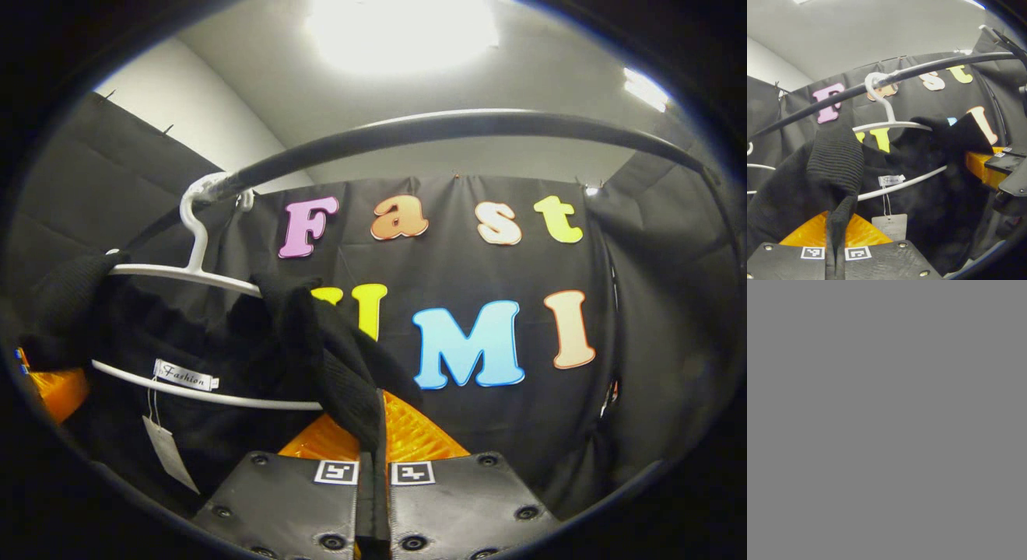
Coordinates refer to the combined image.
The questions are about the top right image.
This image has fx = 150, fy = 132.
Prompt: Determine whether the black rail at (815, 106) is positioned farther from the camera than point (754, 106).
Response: No.

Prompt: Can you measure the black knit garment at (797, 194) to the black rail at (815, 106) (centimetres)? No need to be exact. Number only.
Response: 20

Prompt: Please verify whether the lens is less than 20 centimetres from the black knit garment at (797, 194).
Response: Yes.

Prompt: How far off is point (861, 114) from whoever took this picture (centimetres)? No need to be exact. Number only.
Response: 106

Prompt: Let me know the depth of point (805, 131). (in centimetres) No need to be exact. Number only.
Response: 103

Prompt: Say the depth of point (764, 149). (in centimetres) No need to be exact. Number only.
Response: 80

